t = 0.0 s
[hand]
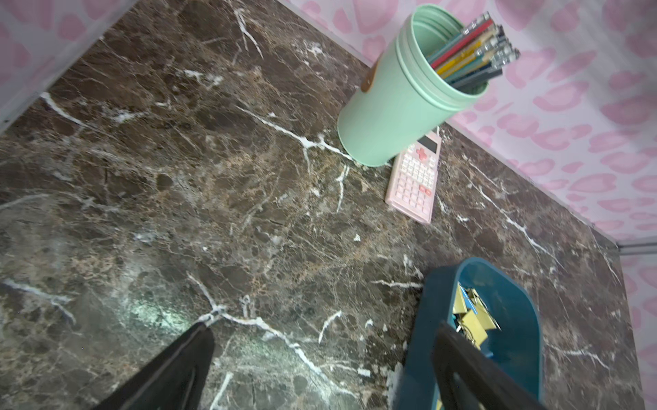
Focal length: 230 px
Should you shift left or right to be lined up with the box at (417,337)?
right

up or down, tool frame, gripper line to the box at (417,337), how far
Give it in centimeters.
down: 17.8

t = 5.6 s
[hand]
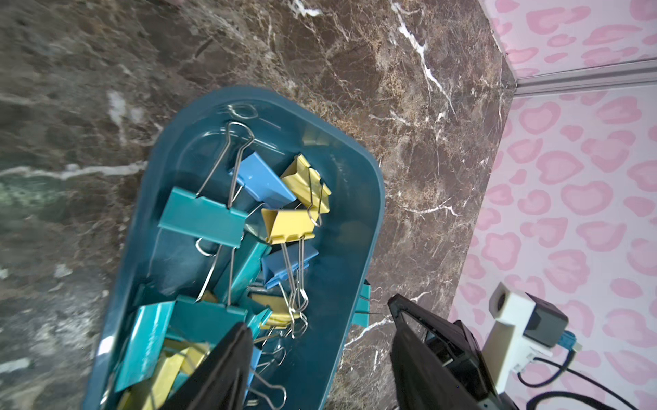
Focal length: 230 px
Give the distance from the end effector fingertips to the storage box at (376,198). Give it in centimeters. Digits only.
11.9

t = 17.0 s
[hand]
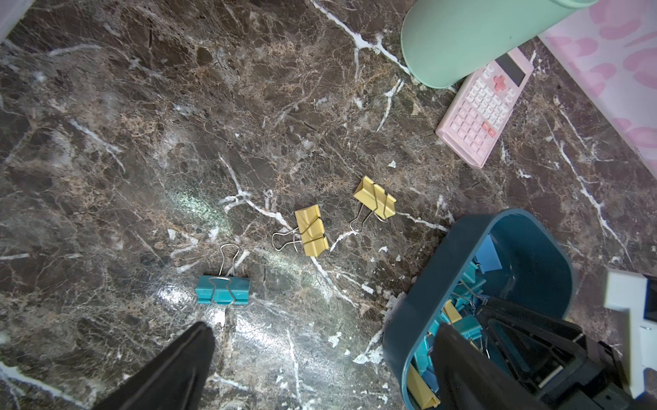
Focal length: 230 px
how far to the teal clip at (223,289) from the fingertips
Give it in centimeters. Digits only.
16.6

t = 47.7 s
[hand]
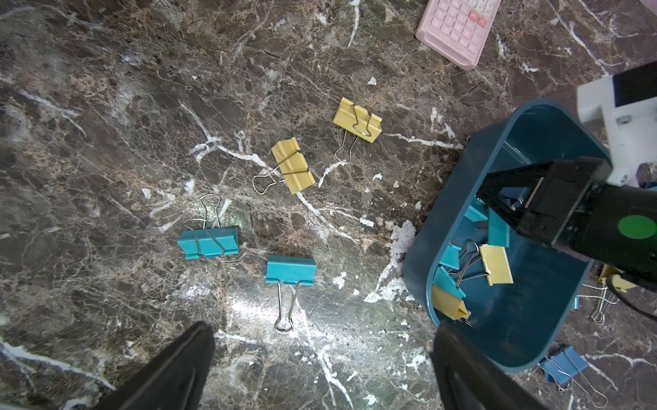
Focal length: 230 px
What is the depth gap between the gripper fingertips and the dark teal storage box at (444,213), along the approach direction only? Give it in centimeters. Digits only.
14.3

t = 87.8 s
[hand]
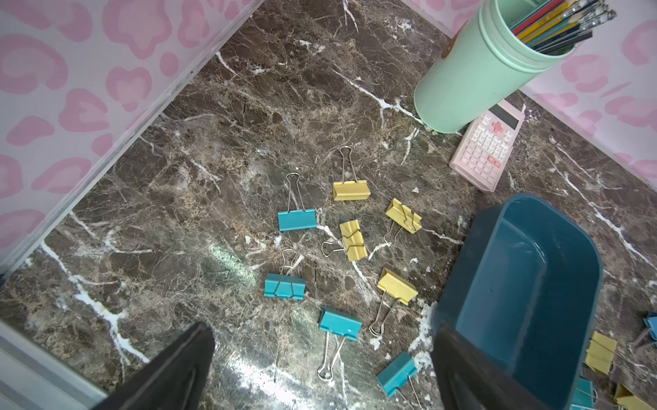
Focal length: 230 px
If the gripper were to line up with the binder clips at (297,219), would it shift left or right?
left

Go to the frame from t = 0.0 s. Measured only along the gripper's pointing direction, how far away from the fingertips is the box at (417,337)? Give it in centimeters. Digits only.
12.2

